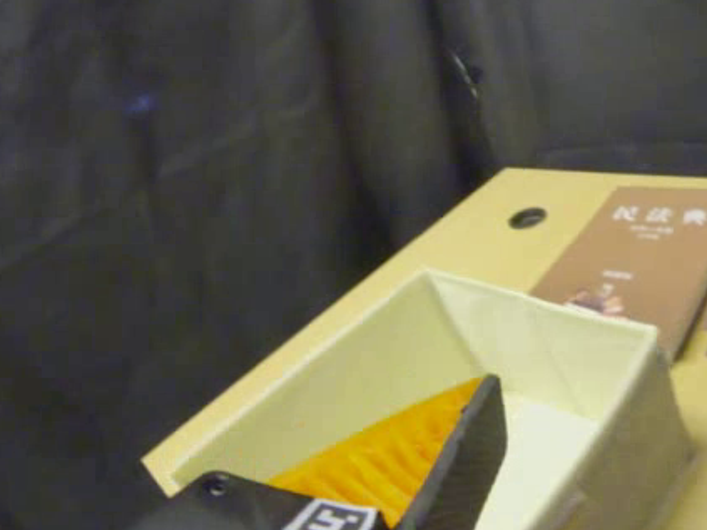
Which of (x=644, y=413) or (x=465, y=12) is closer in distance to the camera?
(x=644, y=413)

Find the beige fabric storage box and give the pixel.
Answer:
(580, 443)

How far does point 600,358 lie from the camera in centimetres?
30.5

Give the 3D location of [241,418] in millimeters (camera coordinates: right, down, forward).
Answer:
(-85, 113, 349)

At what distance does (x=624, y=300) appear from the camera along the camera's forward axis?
0.46 meters

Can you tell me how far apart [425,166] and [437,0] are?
358 mm

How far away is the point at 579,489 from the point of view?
21.9 centimetres

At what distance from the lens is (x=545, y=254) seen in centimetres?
66.5

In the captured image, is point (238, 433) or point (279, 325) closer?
point (238, 433)

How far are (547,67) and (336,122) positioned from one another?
1.296ft

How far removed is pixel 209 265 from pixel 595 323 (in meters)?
0.74

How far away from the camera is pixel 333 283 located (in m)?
1.02

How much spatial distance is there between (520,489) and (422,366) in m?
0.13

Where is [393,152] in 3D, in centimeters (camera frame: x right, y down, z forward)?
(7.0, -23.1, 99.6)

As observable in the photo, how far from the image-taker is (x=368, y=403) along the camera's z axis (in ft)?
1.32

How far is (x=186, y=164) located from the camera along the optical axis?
85.0cm

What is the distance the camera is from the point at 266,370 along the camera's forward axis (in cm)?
67.0

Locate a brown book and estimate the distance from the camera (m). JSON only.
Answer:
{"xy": [644, 259], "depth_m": 0.490}

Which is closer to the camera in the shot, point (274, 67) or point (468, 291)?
point (468, 291)
